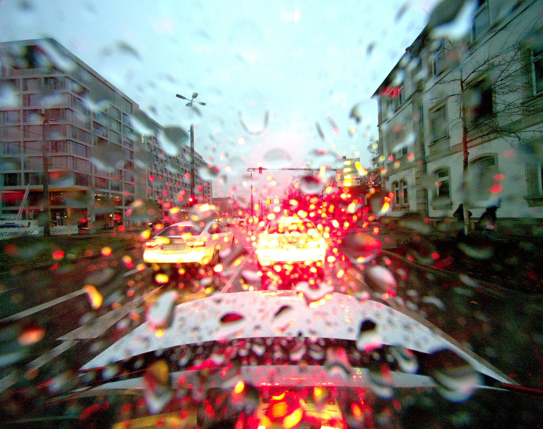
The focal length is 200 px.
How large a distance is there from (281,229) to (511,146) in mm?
10557

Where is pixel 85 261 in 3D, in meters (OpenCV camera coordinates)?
(-6.78, 1.71, 7.26)

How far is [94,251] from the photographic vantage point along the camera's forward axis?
9.16 m

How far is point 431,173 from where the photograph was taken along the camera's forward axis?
41.7 feet

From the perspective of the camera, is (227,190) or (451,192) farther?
(227,190)

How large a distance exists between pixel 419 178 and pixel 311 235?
12.4m

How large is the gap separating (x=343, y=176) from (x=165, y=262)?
1446cm

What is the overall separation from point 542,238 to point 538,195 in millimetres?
1570

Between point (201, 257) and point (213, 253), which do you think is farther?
point (213, 253)

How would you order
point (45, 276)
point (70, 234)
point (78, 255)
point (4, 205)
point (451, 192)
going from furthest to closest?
point (4, 205), point (70, 234), point (451, 192), point (78, 255), point (45, 276)

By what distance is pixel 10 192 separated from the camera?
44.3 m

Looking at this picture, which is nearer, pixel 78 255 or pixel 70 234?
pixel 78 255

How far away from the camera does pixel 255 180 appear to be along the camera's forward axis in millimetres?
68492

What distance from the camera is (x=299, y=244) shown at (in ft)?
16.2

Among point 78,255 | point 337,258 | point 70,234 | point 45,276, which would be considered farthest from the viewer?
point 70,234

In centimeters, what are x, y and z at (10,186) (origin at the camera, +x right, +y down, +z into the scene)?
(-5241, -528, 4026)

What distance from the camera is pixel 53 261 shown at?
6765mm

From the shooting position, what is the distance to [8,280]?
17.3 ft

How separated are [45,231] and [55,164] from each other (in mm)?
29560

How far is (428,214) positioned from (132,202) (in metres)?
69.0

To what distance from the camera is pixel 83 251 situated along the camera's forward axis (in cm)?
933

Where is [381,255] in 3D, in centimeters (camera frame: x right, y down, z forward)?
(396, 156, 758)

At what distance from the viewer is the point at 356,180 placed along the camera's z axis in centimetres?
1605
